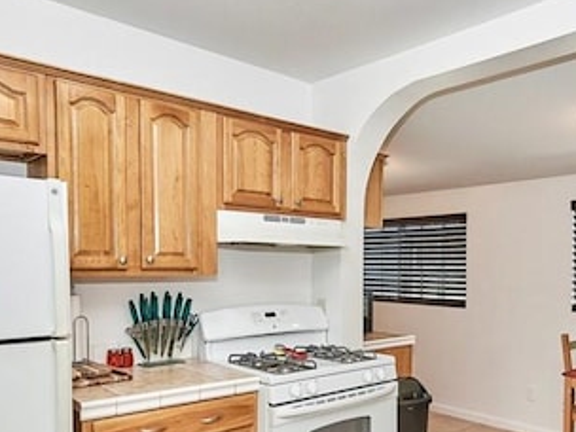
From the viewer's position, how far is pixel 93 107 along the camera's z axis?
2467 mm

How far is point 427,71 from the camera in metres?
2.72

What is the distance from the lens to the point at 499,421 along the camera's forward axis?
4.79 meters

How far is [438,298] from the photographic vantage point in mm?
5635

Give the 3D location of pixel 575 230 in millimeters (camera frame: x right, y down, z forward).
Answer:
(2478, 111, 4447)

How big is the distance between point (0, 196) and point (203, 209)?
0.99m

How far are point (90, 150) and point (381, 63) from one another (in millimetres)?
1509

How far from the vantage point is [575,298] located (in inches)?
172

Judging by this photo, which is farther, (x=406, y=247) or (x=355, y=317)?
(x=406, y=247)

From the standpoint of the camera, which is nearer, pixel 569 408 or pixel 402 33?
pixel 402 33

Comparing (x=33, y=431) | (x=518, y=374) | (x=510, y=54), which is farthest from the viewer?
(x=518, y=374)

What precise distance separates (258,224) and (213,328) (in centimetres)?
59

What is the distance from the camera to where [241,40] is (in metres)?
2.94

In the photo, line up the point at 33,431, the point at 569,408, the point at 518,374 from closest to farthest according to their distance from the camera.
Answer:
1. the point at 33,431
2. the point at 569,408
3. the point at 518,374

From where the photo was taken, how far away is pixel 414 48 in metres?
2.81

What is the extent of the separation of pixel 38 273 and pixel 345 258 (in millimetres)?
1725

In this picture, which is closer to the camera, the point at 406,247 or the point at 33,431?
the point at 33,431

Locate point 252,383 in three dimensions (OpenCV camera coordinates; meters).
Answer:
(-0.15, 0.74, 2.40)

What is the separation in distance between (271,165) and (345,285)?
0.81 m

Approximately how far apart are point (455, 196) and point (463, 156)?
1431mm

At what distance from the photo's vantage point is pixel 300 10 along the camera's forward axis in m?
2.55

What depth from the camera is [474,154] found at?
410 cm

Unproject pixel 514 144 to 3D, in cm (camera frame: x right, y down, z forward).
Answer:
(159, -50, 375)
